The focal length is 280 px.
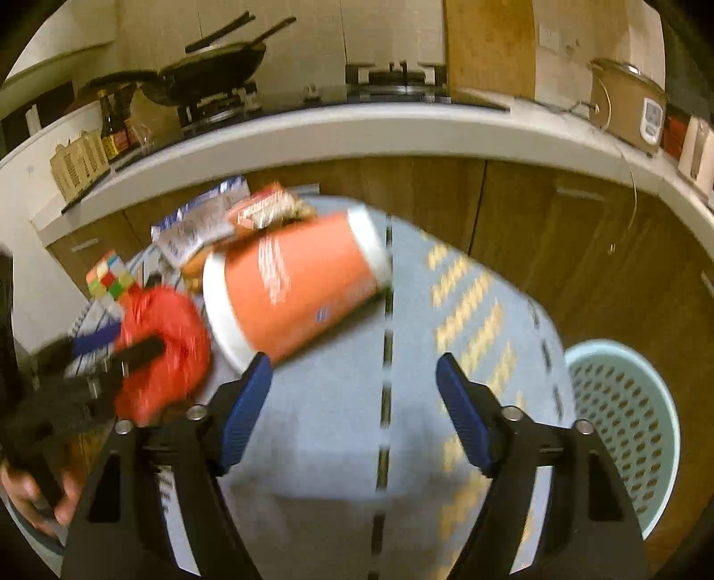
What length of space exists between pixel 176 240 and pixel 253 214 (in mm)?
103

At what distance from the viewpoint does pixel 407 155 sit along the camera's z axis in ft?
1.027

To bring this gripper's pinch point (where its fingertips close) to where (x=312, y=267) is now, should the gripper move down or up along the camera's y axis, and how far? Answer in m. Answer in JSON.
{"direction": "up", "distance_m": 0.050}

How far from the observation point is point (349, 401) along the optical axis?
6.44 inches

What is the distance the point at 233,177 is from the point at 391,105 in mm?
230

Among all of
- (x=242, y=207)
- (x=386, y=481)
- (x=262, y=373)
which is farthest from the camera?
(x=242, y=207)

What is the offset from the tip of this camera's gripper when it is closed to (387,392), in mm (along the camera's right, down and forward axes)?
(19, 28, 35)

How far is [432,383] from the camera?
164mm

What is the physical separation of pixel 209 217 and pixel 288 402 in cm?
23.8

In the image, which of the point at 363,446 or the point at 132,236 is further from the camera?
the point at 132,236

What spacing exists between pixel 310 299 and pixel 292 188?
0.240 meters

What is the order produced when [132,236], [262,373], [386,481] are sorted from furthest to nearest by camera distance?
1. [132,236]
2. [386,481]
3. [262,373]

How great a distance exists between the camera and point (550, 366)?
16.4cm

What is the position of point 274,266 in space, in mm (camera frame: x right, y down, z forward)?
(-49, -14, 159)

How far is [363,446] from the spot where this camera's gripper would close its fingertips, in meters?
0.057

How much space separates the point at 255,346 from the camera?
0.528 ft

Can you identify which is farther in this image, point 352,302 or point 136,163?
point 136,163

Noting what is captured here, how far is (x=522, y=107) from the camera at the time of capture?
0.392 metres

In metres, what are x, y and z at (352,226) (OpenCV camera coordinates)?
(-0.002, -0.037, 0.158)

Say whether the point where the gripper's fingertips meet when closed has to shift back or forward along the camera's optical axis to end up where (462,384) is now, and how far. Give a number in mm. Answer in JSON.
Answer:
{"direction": "back", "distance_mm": 39}

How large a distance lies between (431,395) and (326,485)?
8.5 cm

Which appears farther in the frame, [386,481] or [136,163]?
[136,163]

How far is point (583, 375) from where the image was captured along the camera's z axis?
0.248 meters

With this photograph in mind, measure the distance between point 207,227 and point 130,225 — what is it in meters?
0.250

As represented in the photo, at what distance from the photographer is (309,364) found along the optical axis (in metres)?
0.185

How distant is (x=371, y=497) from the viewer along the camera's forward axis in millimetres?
121

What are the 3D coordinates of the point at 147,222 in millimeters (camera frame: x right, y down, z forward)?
(-364, -118, 368)
